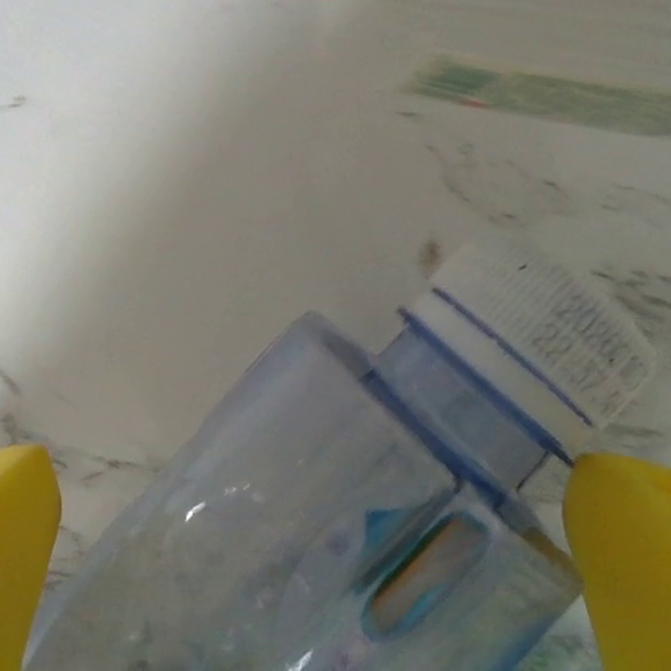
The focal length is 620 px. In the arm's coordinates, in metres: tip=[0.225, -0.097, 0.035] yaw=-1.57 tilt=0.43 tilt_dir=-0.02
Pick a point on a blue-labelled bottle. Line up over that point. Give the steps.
Blue-labelled bottle: at (340, 524)
Where the gripper would land: (310, 482)
Error right in the picture ≈ 0.004 m
Error up in the picture ≈ 0.000 m
Picture right, in the arm's axes = (cos(yaw), sin(yaw)) = (cos(-1.57), sin(-1.57)) = (0.001, -1.000)
Picture up, in the arm's axes = (-sin(yaw), cos(yaw)) = (1.000, 0.001)
Move = error right × picture right + error up × picture up = 0.004 × (0.001, -1.000) + 0.000 × (1.000, 0.001) = (0.000, -0.004) m
Goal = tip + move = (0.225, -0.097) + (0.000, -0.004) = (0.225, -0.101) m
Length of the move = √(0.000² + (-0.004)²) = 0.004 m
Lined up before moving (within 0.02 m)? 0.004 < 0.02, so yes
